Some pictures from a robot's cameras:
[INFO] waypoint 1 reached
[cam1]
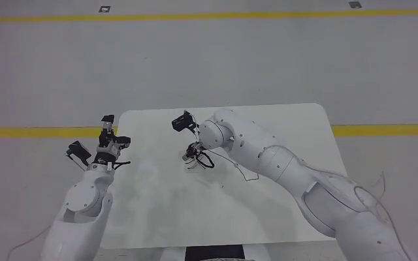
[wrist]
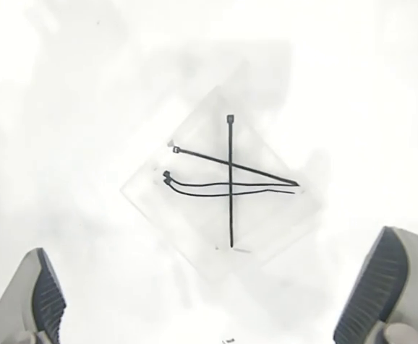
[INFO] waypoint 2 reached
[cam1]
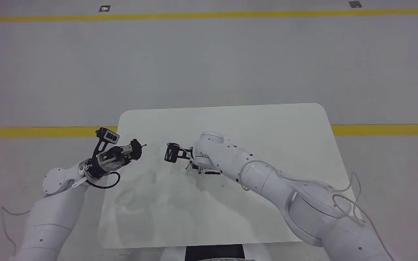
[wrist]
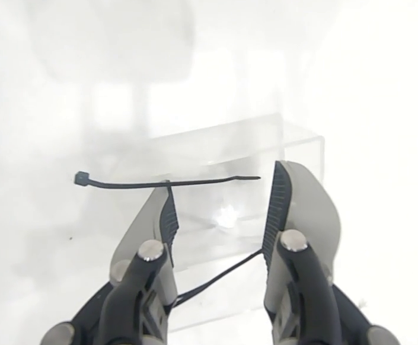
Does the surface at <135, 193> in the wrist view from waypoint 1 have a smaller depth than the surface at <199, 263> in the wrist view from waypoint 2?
no
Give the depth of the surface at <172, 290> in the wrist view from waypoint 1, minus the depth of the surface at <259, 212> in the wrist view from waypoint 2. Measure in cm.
9.4 cm
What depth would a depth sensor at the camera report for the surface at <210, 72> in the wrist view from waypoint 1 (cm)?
22.2 cm
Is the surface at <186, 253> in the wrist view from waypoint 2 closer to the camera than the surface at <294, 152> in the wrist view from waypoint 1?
yes
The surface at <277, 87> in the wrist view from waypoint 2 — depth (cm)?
14.2 cm
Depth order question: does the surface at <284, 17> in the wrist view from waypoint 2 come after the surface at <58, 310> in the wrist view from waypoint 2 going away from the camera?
no
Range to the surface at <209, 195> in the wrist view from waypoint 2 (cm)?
16.0 cm
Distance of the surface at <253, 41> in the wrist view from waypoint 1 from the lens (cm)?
21.3 cm
